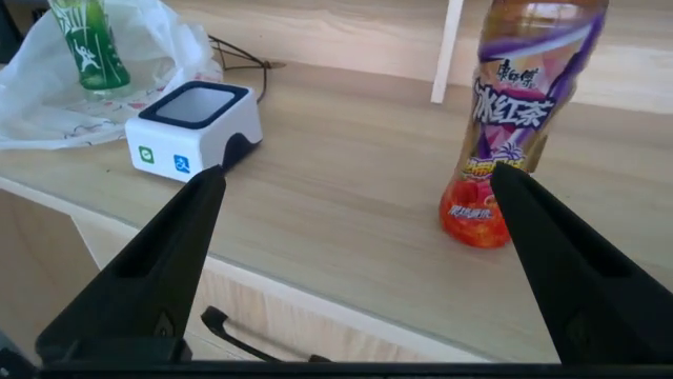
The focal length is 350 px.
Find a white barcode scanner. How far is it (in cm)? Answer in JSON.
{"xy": [195, 133], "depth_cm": 33.1}
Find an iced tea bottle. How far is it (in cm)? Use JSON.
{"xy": [521, 116], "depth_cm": 21.7}
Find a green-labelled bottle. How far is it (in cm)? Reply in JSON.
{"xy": [88, 42], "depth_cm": 51.6}
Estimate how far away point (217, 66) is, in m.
0.575
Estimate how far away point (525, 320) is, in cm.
22.6
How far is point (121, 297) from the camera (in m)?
0.069
